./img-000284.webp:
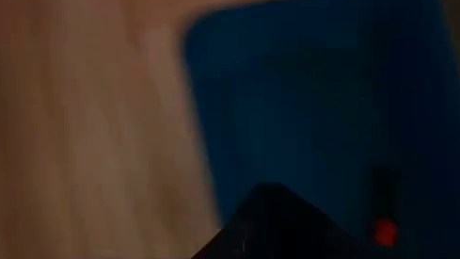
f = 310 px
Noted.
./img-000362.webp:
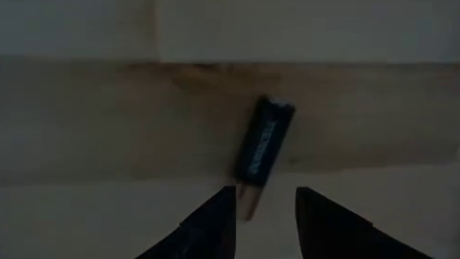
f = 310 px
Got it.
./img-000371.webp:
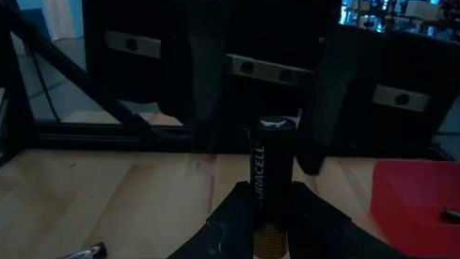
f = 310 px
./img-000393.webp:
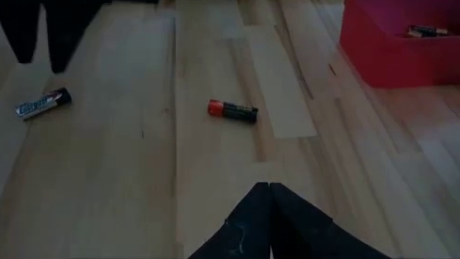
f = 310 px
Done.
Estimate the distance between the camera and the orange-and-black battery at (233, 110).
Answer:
around 11.7 inches
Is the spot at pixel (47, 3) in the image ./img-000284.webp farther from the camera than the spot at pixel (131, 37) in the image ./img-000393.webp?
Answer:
nope
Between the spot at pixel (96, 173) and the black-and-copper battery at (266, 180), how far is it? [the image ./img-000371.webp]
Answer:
around 17.0 inches
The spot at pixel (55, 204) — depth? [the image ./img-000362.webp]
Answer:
around 4.9 inches
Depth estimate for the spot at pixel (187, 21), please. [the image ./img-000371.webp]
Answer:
around 5.5 inches
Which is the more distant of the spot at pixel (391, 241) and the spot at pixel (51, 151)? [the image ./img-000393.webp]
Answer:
the spot at pixel (51, 151)
